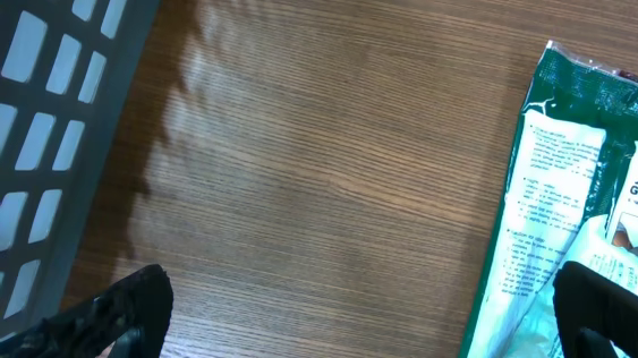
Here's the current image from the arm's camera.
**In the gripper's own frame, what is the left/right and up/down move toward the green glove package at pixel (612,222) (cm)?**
It's 15.6 centimetres to the right and 6.7 centimetres down in the gripper's frame.

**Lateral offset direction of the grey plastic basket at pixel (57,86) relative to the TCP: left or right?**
Hmm, left.

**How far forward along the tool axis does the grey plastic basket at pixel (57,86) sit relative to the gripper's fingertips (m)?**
Around 0.090 metres to go.

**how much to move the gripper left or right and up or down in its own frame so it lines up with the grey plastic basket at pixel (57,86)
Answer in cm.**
To center the grey plastic basket at pixel (57,86) on the tool axis, the gripper moves 13.8 centimetres to the left and 2.7 centimetres up.

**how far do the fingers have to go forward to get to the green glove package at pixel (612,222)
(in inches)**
Approx. 4.6 inches.

